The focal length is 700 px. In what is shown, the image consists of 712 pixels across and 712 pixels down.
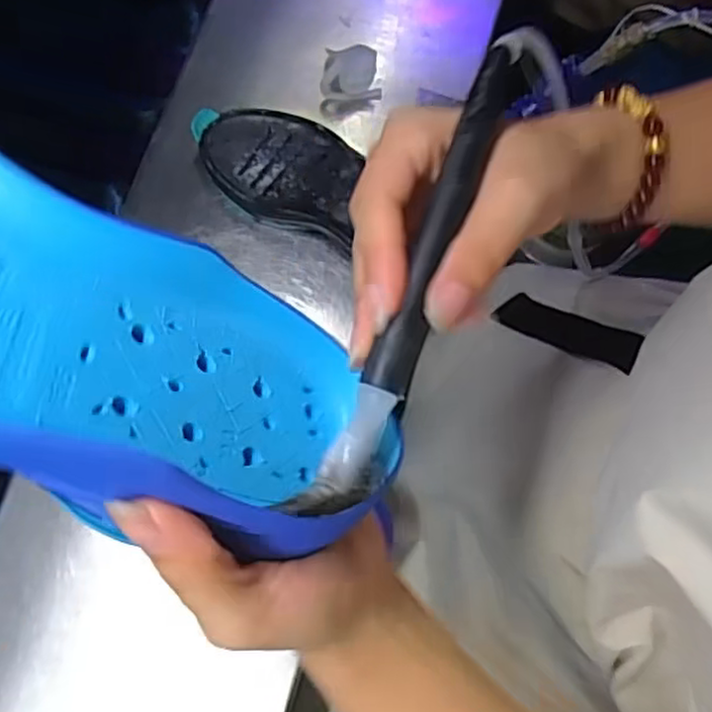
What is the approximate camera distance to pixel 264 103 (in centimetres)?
58.9

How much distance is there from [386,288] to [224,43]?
446 mm

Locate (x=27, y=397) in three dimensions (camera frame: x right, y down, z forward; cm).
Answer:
(-8.3, 1.0, 17.6)

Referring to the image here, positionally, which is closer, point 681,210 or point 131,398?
point 131,398

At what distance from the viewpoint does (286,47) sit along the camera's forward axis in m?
0.588

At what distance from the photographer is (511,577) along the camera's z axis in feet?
1.307

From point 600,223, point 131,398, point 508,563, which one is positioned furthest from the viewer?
point 508,563

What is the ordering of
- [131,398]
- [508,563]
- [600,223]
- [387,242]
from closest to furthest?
1. [131,398]
2. [387,242]
3. [600,223]
4. [508,563]

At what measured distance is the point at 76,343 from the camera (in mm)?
191

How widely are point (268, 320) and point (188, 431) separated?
1.92 inches

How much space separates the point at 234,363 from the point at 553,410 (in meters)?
0.227

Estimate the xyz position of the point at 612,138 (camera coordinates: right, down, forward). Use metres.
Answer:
(0.101, -0.086, 0.273)

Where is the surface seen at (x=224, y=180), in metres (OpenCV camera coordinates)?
(-0.100, -0.134, 0.531)

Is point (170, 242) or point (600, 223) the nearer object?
point (170, 242)

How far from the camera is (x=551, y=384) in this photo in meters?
0.408

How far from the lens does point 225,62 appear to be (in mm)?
577

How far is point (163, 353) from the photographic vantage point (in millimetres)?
209

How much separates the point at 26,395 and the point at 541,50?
0.739ft

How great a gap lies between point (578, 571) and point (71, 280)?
27.8 cm

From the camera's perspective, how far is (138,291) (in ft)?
0.680

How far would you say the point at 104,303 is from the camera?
20.1 centimetres

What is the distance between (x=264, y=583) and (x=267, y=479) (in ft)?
0.102

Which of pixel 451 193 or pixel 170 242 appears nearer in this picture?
pixel 170 242
